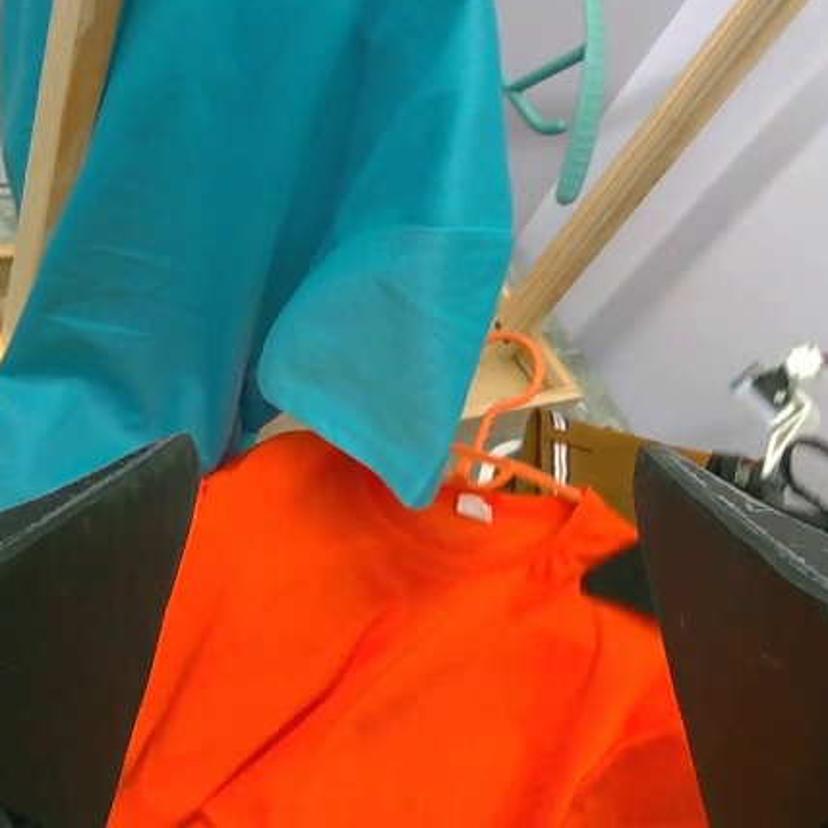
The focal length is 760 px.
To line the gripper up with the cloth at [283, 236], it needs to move 9.1 cm to the left.
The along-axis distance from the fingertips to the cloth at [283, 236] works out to 25.3 cm.
